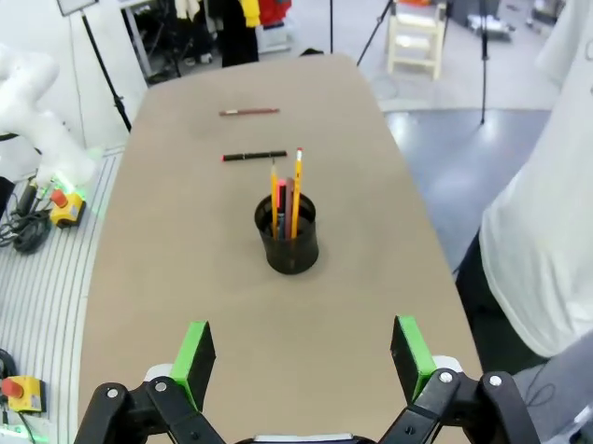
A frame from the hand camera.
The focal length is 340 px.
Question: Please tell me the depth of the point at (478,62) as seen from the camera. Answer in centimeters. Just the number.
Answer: 260.9

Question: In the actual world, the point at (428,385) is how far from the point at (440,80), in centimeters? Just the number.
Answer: 283.1

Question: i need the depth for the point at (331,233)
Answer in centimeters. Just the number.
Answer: 54.1

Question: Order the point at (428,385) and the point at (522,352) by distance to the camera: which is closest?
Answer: point at (428,385)

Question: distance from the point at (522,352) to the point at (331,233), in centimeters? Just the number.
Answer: 46.4

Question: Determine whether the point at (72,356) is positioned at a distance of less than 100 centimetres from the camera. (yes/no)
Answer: yes

